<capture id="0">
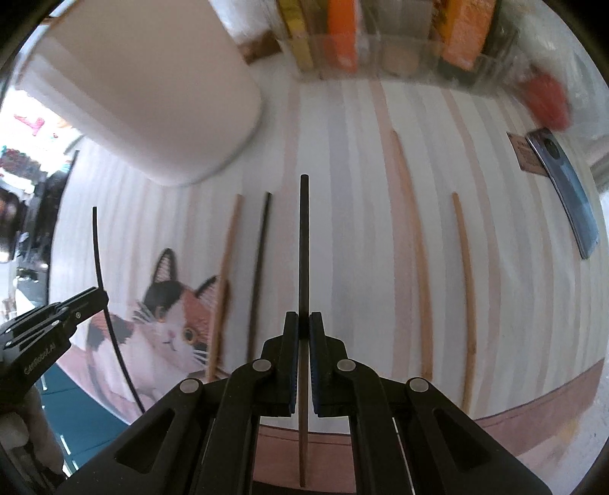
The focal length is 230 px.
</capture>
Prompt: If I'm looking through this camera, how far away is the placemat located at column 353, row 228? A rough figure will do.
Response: Approximately 0.20 metres.

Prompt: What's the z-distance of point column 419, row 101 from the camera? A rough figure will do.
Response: Approximately 0.20 metres.

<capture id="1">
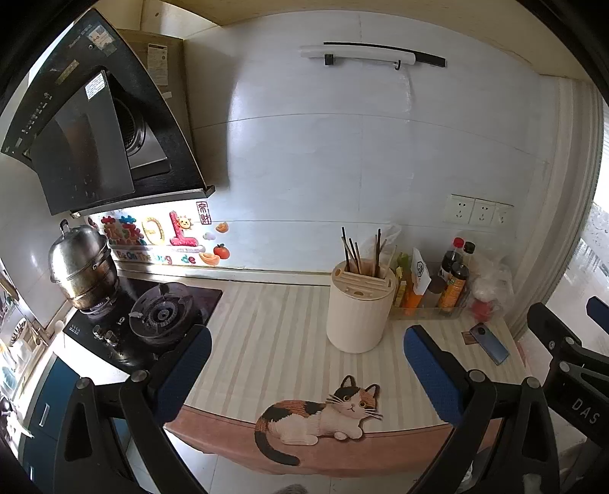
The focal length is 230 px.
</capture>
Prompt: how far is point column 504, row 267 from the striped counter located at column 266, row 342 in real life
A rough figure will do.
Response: Approximately 0.75 metres.

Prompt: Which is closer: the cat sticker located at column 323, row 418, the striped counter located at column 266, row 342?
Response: The cat sticker.

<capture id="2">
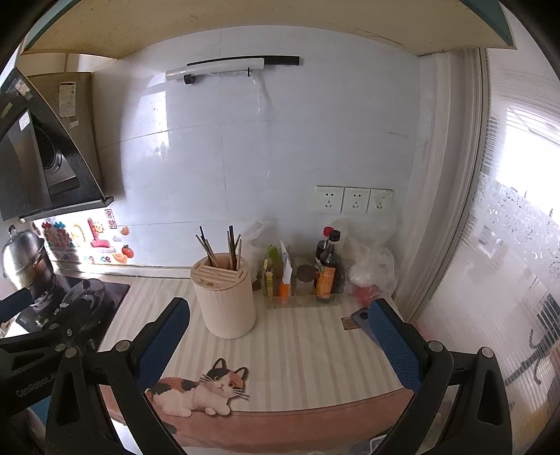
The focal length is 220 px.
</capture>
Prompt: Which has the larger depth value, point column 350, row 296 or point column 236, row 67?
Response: Point column 350, row 296.

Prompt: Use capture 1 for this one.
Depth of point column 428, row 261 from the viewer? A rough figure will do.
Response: Approximately 0.67 metres.

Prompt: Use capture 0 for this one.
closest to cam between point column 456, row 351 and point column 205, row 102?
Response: Point column 205, row 102.

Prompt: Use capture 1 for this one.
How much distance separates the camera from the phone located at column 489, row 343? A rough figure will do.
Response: Approximately 0.50 metres.

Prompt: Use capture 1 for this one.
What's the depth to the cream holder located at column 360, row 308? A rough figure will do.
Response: Approximately 0.45 metres.

